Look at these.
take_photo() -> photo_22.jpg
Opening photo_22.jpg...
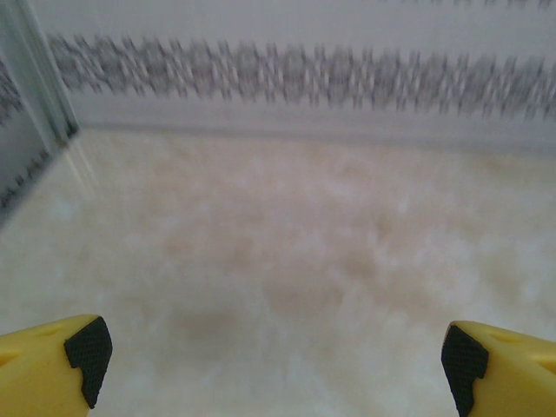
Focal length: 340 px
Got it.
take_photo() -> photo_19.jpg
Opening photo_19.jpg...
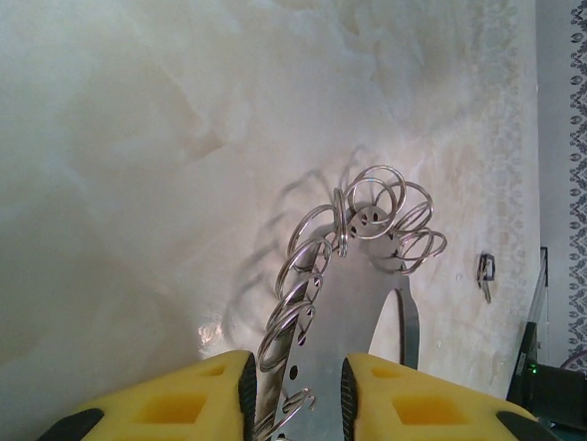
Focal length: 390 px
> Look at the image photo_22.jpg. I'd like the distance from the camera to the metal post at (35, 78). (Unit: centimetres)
The metal post at (35, 78) is at a depth of 43.7cm.
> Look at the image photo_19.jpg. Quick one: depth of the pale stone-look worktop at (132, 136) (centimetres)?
From the look of it, the pale stone-look worktop at (132, 136) is 8.0cm from the camera.
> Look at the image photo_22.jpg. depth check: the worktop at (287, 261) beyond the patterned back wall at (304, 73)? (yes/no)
no
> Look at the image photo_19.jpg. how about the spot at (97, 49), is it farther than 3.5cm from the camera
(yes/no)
yes
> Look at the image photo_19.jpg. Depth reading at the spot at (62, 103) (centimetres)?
The depth of the spot at (62, 103) is 7.0cm.
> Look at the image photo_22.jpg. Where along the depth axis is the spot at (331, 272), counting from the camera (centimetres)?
Measured from the camera, the spot at (331, 272) is 31.4cm away.
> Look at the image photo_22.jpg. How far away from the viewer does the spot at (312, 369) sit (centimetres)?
The spot at (312, 369) lies at roughly 25.2cm from the camera.
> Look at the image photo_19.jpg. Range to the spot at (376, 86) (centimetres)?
The spot at (376, 86) sits 16.4cm from the camera.
